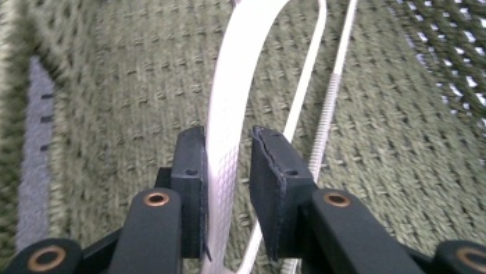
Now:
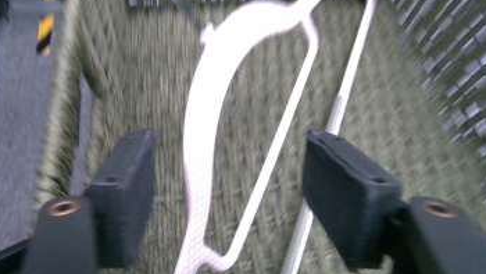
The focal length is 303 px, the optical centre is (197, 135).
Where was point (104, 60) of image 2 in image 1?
[67, 45]
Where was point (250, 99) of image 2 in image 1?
hidden
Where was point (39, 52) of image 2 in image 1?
hidden
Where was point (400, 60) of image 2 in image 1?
[391, 35]
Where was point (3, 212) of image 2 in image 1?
out of view
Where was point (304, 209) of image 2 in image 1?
hidden
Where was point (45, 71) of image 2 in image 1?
hidden
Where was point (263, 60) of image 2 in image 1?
hidden
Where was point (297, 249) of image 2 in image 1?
hidden
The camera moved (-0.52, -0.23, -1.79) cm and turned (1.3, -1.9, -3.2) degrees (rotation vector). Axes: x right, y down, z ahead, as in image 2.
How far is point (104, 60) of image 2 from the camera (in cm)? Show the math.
Match in image 1: (67, 45)
Lens distortion: small
Without the rotation = (67, 45) rotated by (-1.3, 1.9, 3.2) degrees = (84, 47)
Disparity in x = 84 − 104 = -20 px
Pixels from centre = 84 − 197 = -113 px
Depth = (focal length × move right − pixels from centre × move ahead) / disparity = (303 × (-0.52) − (-113) × (-1.79)) / (-20) = (-157.56 − 202.27) / (-20) = -359.83 / (-20) = 18.0 cm
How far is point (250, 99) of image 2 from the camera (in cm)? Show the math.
Match in image 1: hidden, so can't triangulate
Depth by eye ≈ 24.1 cm
